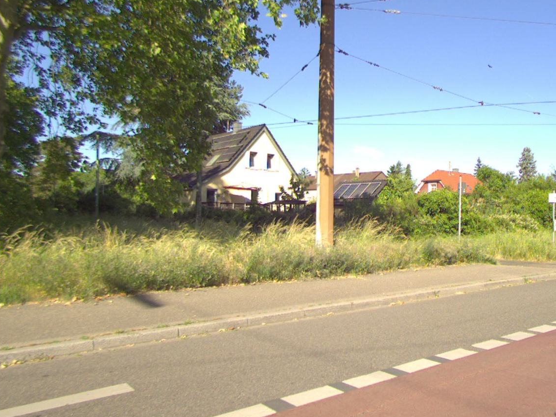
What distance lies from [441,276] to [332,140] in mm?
4365

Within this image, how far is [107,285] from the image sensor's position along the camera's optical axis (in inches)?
327

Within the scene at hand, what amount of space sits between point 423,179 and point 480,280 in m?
61.4

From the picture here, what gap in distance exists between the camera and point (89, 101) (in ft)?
54.2

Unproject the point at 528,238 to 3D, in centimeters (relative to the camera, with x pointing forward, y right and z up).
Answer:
(1978, 1080, -125)

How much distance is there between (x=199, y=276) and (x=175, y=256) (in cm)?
58

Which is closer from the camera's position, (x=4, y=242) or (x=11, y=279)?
(x=11, y=279)

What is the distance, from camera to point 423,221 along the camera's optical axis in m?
20.4

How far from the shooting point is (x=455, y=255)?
1324cm

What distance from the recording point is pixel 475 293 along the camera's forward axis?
9083 mm

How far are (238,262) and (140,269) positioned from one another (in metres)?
2.09

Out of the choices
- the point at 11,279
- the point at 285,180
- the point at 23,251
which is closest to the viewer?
the point at 11,279

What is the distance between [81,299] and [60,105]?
37.2 feet

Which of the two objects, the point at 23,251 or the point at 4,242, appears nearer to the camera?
the point at 23,251

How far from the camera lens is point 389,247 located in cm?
1193

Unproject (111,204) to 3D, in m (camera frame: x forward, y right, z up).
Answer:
(44.76, -14.33, 0.33)

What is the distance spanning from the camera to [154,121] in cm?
1283

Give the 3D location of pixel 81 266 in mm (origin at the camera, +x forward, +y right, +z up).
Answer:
(8258, -3115, -895)

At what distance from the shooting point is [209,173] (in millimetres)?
37302

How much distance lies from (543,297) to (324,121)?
6.70 m

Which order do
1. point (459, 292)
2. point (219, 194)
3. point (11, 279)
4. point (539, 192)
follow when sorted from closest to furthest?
point (11, 279)
point (459, 292)
point (539, 192)
point (219, 194)

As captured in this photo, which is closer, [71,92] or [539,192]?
[71,92]

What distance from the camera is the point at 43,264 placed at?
26.1 feet
